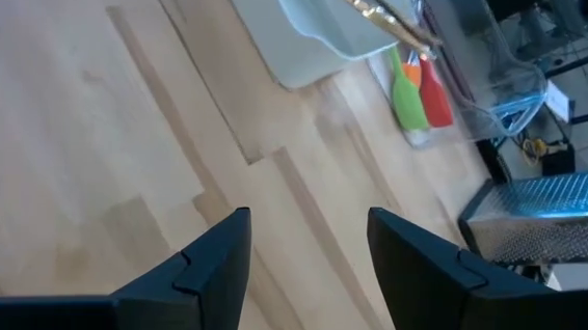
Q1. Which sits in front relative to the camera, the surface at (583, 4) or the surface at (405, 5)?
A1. the surface at (405, 5)

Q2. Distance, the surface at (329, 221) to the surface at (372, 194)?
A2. 2.7 inches

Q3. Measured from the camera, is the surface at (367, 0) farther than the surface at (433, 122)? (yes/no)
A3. no

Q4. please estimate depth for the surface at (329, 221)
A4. 12.6 inches

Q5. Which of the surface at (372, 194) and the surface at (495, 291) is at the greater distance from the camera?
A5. the surface at (372, 194)

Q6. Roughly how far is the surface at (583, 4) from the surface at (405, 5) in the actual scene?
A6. 115.7 inches

